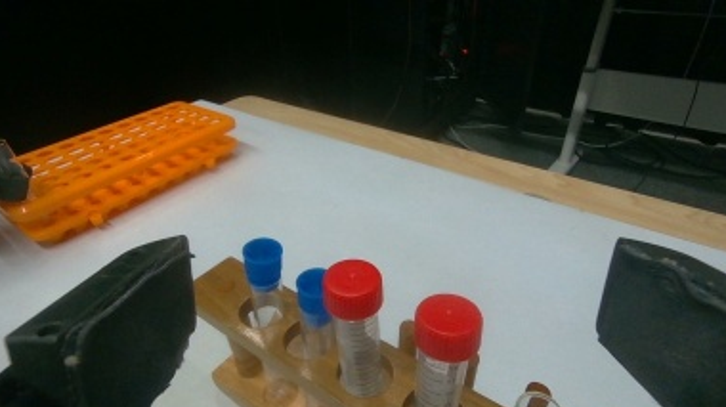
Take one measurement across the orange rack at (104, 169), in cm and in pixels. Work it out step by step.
Actual span ~ 23.7 cm
Edge pixels: (3, 213), (234, 123)
Span in pixels = sqrt((234 - 3)**2 + (213 - 123)**2) = 248 px
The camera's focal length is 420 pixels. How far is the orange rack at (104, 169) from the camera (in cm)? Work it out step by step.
Depth = focal length * actual span / span in pixels = 420 * 23.7 / 248 = 40.1 cm
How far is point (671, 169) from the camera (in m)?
1.64
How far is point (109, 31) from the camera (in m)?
1.08
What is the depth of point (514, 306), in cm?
30.0
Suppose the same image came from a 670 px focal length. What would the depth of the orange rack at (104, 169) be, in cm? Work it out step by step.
Depth = focal length * actual span / span in pixels = 670 * 23.7 / 248 = 64.0 cm
